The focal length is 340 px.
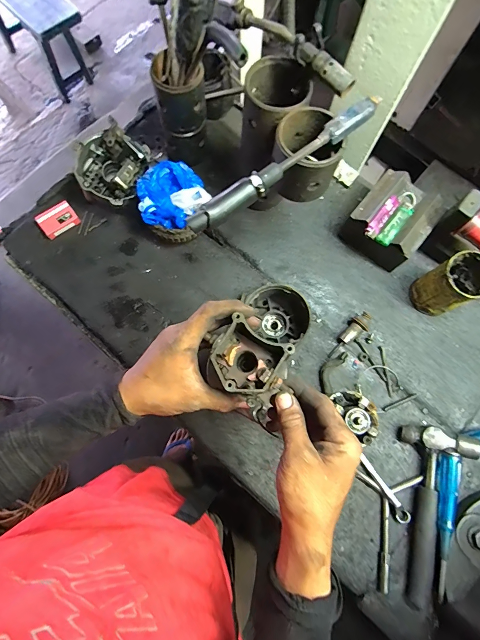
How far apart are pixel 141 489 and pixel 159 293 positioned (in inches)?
12.74

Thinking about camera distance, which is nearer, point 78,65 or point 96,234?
point 96,234

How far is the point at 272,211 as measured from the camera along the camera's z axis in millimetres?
653

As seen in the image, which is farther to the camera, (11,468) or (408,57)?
(408,57)

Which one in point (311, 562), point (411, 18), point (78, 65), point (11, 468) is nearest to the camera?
point (311, 562)

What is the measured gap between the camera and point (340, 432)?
30.6 centimetres

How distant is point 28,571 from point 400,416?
1.759 feet

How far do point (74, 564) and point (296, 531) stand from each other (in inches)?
7.00

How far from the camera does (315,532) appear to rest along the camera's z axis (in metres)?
0.281

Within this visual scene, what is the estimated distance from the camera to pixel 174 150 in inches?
25.52

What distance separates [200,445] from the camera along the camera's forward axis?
1.300 m

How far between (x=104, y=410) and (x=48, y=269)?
1.332 feet

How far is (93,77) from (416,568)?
2.881m

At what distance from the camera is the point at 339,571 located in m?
0.503

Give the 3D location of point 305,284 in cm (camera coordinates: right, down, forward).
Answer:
(11.9, -6.5, 61.8)

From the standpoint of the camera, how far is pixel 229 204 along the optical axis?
0.387m

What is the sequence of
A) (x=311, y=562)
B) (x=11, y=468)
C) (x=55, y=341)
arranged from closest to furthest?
(x=311, y=562) → (x=11, y=468) → (x=55, y=341)

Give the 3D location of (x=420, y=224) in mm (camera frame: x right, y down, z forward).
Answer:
(296, -157, 555)

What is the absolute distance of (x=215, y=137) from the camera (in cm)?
69.4

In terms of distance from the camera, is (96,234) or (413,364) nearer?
(413,364)

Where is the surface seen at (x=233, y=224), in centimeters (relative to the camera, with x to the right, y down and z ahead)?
(-1.3, -17.9, 63.1)

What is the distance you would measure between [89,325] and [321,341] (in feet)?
1.359

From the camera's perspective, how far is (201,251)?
64.1 centimetres
